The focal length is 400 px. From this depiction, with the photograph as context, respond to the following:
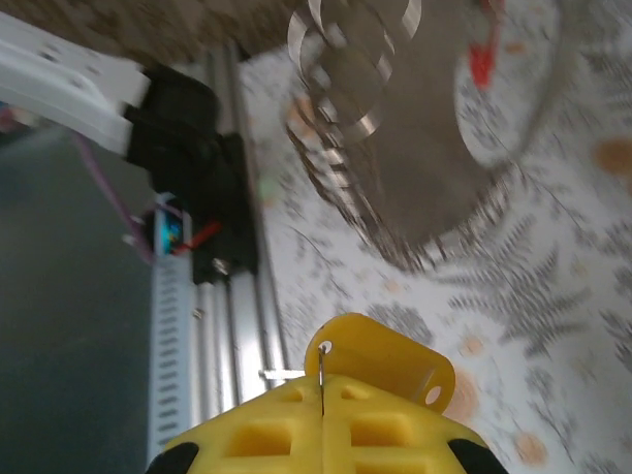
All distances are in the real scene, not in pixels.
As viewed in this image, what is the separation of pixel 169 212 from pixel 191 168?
5.61 inches

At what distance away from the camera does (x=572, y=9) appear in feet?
1.459

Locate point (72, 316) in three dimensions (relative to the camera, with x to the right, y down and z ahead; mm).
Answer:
(-265, 87, 435)

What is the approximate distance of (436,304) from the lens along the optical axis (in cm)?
32.3

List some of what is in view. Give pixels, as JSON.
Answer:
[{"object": "keyring", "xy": [345, 81]}]

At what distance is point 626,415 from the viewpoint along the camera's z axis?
0.251 m

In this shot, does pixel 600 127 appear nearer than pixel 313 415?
No

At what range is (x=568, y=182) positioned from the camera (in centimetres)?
34.3

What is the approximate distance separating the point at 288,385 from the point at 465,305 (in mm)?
265

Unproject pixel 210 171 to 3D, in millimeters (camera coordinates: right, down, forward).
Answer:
(-97, -60, 370)

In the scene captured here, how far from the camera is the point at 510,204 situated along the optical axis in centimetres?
34.8

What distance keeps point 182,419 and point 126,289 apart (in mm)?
163

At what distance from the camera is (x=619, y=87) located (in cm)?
37.6

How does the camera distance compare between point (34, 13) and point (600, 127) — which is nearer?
point (600, 127)

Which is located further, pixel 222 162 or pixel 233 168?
pixel 233 168

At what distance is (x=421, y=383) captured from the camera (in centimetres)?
10.7

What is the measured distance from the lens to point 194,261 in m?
0.413

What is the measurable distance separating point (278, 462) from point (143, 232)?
45.8cm
